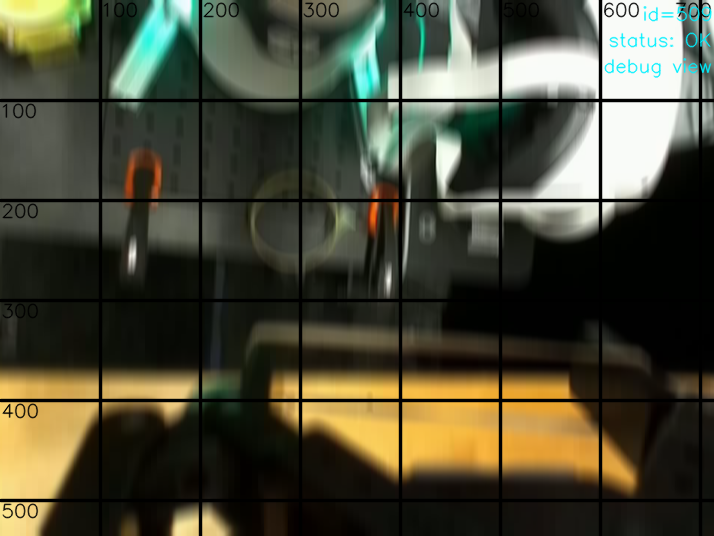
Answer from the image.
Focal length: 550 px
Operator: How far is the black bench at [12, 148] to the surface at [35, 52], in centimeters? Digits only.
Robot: 8.1
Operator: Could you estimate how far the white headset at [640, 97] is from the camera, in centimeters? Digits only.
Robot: 36.6
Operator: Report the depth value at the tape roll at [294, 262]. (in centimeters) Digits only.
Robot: 51.0
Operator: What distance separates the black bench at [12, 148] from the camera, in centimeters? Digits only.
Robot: 44.1
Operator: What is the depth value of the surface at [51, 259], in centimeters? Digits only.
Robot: 129.7
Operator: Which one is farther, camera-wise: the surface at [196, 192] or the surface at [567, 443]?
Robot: surface at [567, 443]
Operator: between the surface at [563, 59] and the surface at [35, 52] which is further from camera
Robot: surface at [35, 52]
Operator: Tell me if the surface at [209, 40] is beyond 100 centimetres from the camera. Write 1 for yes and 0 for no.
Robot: 0
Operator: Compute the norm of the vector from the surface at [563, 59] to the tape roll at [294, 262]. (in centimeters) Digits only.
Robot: 27.7
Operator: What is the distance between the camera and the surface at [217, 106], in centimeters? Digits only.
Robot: 48.8
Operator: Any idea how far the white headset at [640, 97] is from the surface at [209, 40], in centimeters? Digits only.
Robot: 32.3
